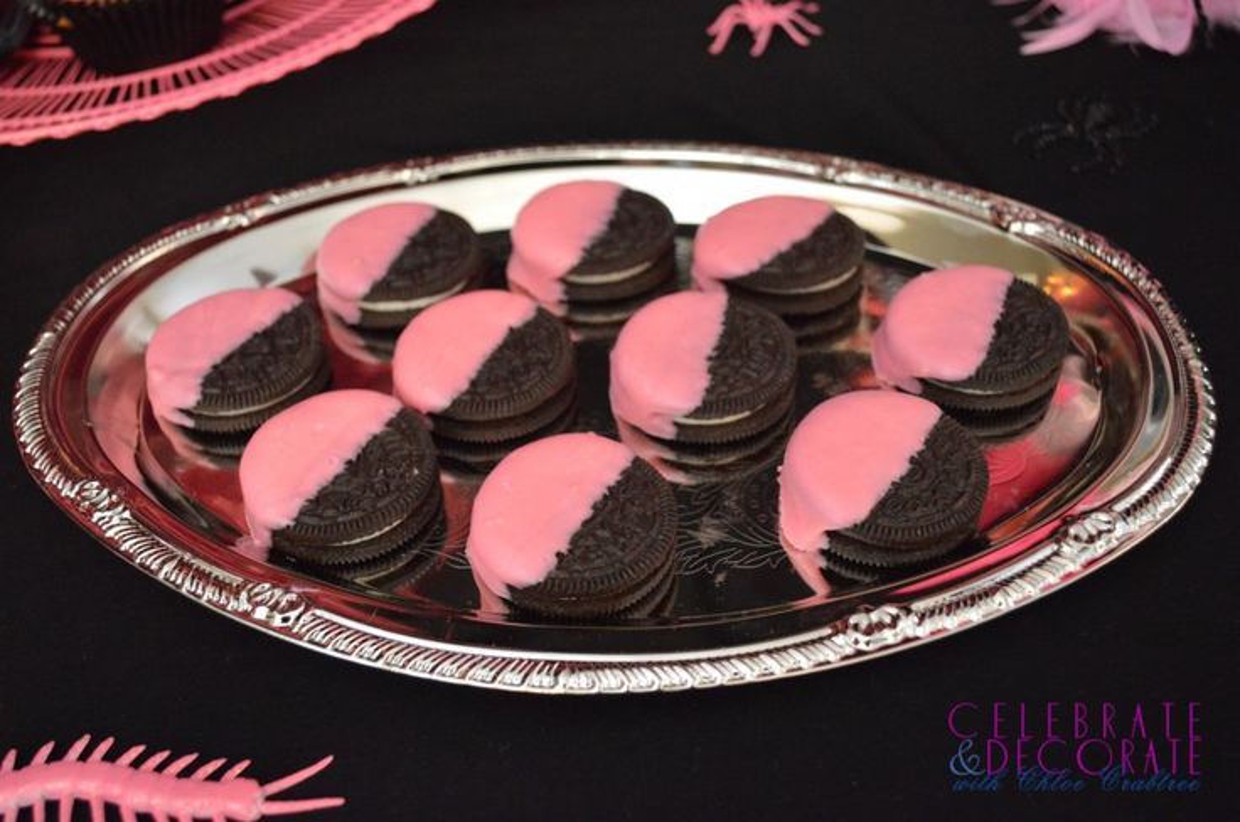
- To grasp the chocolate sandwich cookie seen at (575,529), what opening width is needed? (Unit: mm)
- 46 mm
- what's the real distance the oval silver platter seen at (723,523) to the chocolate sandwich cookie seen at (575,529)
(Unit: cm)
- 4.5 cm
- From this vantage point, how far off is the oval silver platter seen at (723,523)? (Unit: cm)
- 43.7 cm
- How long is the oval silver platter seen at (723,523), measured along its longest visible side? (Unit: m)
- 0.291 m
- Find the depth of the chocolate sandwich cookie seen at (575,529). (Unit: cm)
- 40.9 cm
